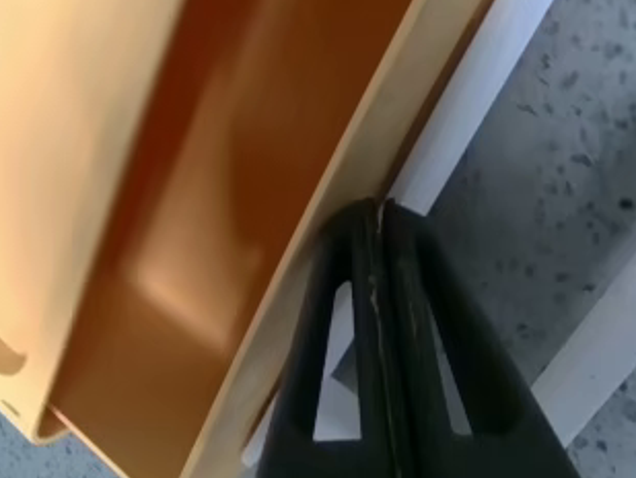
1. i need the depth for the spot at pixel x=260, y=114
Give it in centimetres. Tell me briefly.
About 17.1 centimetres.
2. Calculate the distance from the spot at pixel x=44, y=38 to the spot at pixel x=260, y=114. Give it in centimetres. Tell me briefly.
5.6 centimetres or so.
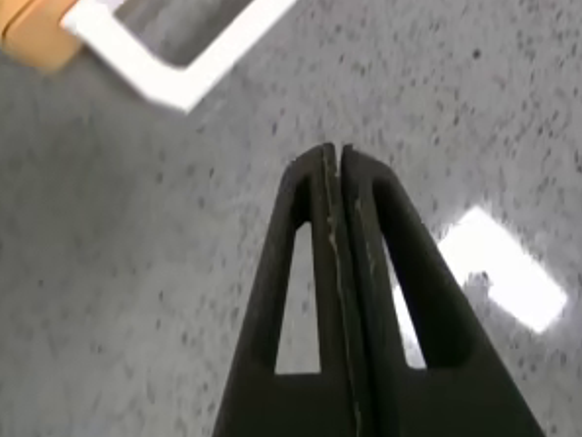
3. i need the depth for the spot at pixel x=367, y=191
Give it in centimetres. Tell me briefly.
About 10.5 centimetres.
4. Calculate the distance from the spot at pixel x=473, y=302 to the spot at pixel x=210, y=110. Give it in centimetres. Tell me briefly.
15.7 centimetres or so.
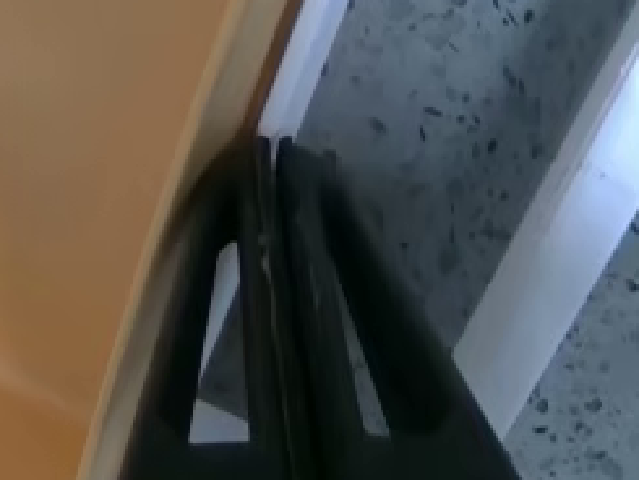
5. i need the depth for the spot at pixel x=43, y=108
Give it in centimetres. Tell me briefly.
About 17.6 centimetres.
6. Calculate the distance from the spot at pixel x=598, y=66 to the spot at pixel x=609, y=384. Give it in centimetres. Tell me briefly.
6.3 centimetres or so.
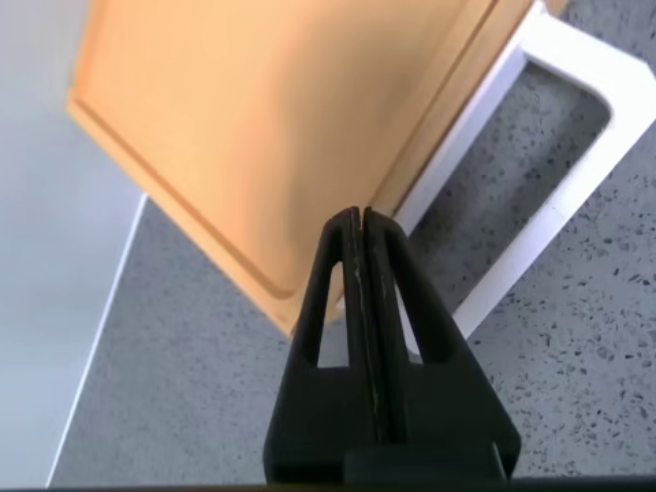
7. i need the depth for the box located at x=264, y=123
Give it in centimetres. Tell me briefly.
About 20.3 centimetres.
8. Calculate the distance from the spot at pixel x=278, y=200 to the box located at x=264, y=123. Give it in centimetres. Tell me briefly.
3.6 centimetres or so.
